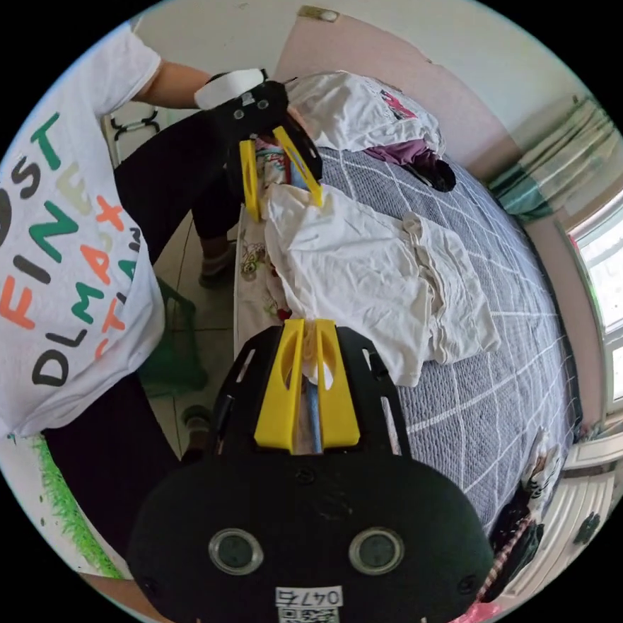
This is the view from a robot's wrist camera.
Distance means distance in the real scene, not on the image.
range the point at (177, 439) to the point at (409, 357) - 672 millimeters
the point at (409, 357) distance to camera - 215 millimeters
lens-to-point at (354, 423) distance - 61 millimeters
